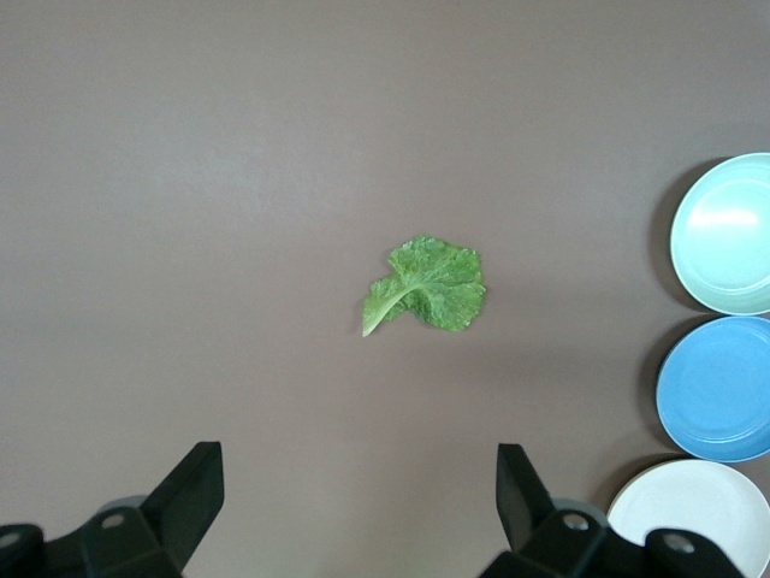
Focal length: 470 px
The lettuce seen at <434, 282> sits 0.44 meters from the gripper's fingertips.
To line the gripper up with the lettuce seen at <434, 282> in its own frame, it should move 0.07 meters to the right and 0.04 meters up.
